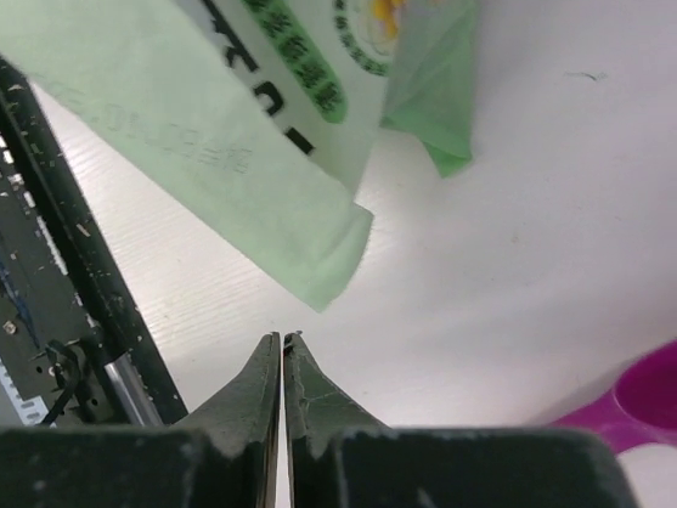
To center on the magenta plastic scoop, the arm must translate right.
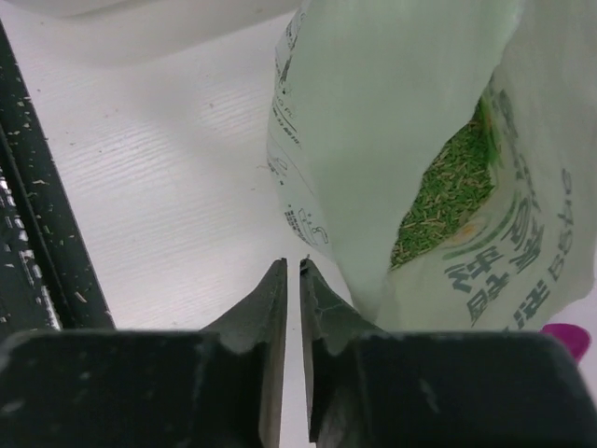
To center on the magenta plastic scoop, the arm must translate right.
